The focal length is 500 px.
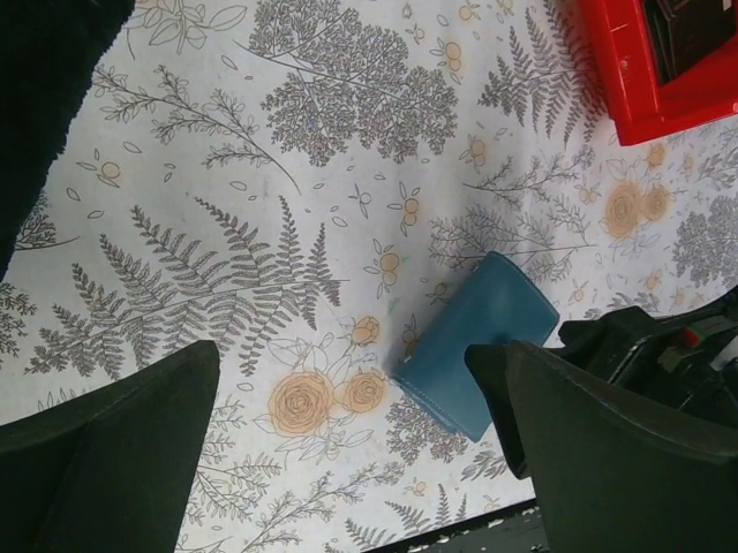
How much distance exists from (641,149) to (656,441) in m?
0.382

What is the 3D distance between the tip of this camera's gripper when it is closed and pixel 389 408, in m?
0.182

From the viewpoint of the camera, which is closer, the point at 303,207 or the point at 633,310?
the point at 633,310

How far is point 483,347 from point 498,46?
7.44 inches

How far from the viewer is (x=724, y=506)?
58 millimetres

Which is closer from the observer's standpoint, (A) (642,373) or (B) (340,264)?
(A) (642,373)

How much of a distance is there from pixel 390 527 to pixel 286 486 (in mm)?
89

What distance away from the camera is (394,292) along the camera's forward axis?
0.307 metres

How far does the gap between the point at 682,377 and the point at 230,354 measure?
0.688 feet

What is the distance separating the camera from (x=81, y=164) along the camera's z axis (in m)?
0.221

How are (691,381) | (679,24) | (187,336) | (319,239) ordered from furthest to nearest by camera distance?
(679,24) → (319,239) → (187,336) → (691,381)

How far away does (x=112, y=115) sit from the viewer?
22.4 cm

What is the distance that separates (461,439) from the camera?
1.156ft

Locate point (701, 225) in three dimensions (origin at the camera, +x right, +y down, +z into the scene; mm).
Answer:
(300, -46, 442)

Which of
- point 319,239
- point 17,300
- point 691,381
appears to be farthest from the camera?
point 319,239

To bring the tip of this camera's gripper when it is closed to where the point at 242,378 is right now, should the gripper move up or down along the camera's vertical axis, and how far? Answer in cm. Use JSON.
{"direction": "down", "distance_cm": 3.6}

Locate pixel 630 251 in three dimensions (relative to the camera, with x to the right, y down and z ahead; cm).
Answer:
(21.3, -2.0, 40.2)

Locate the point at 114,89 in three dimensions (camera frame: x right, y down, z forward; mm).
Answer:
(-114, -84, 223)

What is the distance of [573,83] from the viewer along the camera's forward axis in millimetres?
345

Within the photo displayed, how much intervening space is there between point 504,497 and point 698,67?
1.176 feet

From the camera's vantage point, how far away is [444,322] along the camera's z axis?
30.6cm

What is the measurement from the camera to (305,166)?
26.8 cm

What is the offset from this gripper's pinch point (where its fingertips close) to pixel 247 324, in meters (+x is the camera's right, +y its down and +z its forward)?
(-0.064, 0.006, 0.118)

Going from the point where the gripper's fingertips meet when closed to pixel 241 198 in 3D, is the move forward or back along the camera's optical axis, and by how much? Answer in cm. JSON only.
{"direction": "forward", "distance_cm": 10.7}

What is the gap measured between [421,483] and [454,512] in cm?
4.4

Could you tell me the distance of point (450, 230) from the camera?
31.8 cm

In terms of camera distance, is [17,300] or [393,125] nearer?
[17,300]
